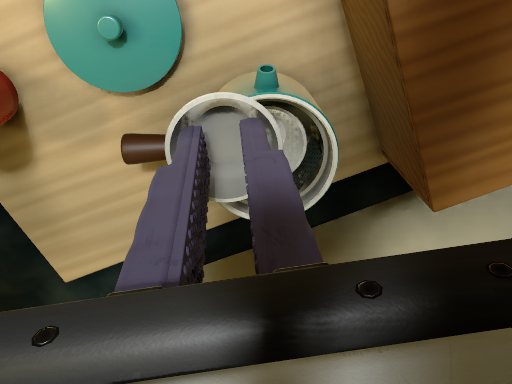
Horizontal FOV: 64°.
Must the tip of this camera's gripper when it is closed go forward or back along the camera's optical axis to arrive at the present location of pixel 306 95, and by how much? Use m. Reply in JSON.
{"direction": "forward", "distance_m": 0.056}

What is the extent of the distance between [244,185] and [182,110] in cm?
5.2

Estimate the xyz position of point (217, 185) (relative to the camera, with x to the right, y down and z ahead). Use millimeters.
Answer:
(-20, -3, 215)

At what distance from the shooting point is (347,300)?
71 millimetres

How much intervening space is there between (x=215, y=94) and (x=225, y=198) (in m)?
0.055

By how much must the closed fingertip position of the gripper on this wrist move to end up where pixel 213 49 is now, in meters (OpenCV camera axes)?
(-0.014, -0.078, 0.084)

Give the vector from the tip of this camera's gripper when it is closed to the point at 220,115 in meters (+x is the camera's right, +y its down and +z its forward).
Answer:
(-0.003, -0.016, 0.006)

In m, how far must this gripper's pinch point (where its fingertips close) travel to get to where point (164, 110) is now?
0.121

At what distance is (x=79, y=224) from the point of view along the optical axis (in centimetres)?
35.0

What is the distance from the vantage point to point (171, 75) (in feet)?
0.973

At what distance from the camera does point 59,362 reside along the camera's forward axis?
6.7 cm

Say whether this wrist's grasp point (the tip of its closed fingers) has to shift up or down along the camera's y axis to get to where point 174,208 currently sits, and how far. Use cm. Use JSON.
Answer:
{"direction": "down", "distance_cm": 2.9}

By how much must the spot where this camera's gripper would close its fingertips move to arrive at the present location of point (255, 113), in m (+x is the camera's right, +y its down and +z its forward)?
(0.016, -0.014, -0.007)

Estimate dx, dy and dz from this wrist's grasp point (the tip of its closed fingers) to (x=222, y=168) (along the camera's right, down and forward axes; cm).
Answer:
(-0.2, 1.1, 1.7)

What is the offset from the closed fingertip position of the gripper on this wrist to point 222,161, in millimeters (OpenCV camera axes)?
(-3, 7, 18)

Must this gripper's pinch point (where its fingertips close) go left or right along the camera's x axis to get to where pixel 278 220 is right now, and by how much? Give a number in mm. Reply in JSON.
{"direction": "right", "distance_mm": 22}

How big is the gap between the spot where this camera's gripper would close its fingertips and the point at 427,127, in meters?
0.114

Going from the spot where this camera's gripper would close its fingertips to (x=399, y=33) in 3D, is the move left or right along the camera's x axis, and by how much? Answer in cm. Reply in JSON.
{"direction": "right", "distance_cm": 8.7}

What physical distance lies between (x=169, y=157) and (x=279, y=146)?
0.054 meters

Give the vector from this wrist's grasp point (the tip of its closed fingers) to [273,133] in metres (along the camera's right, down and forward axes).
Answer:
(0.025, -0.004, -0.009)
